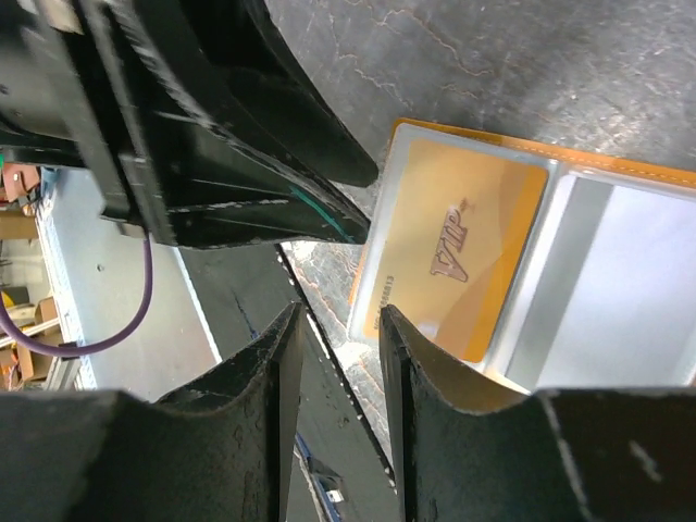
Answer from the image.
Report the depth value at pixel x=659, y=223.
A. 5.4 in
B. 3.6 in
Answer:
A
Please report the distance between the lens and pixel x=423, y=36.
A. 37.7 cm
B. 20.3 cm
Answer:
B
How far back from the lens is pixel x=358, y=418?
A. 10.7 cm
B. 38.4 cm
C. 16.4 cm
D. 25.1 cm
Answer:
D
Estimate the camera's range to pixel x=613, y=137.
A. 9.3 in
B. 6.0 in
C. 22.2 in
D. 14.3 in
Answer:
B
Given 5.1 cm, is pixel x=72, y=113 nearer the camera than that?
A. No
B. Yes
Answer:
A
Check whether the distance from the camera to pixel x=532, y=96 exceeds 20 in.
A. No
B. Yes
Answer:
A
